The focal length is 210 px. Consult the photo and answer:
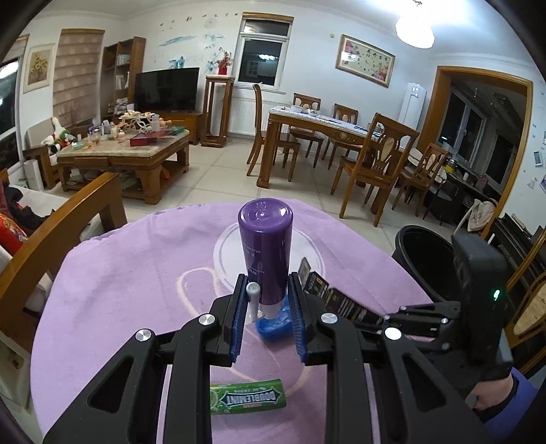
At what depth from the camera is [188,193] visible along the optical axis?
5.940ft

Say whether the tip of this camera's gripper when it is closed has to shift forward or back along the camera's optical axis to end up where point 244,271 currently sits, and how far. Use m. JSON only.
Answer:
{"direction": "forward", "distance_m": 0.147}

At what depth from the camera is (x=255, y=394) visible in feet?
0.42

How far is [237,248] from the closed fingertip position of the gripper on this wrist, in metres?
0.18

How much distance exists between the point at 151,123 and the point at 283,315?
81.85 inches

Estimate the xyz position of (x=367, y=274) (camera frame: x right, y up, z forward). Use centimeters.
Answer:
(15.5, -7.2, 30.1)

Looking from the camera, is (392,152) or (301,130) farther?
(301,130)

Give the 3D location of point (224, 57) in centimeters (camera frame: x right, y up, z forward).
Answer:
(-65.8, 252.0, 229.0)

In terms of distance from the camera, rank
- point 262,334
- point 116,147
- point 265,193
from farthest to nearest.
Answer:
point 265,193 > point 116,147 > point 262,334

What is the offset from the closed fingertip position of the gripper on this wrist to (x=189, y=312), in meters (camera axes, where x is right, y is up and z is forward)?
(-0.090, -0.060, 0.082)

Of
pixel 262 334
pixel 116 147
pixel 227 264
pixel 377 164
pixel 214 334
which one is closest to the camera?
pixel 214 334

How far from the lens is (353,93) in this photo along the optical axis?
2.74 metres

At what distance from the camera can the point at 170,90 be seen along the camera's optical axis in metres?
2.54

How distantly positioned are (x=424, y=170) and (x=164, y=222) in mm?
3124

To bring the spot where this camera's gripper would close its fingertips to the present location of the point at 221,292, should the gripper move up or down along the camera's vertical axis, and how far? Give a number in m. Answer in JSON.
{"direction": "down", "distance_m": 0.043}

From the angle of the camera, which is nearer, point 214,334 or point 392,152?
point 214,334

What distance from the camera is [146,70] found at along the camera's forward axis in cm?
250.9

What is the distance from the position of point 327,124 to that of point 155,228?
1.81m

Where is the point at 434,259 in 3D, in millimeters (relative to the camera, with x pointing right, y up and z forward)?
(471, -88, 457)

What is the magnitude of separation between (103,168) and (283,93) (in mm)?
2830

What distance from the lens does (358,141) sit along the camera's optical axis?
5.583 feet

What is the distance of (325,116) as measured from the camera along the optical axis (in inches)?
80.74

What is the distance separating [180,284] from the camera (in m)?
0.24

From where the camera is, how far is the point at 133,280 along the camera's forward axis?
0.22 meters

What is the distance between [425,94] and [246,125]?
3.12 m

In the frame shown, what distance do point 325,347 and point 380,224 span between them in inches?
88.89

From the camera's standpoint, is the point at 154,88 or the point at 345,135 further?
the point at 154,88
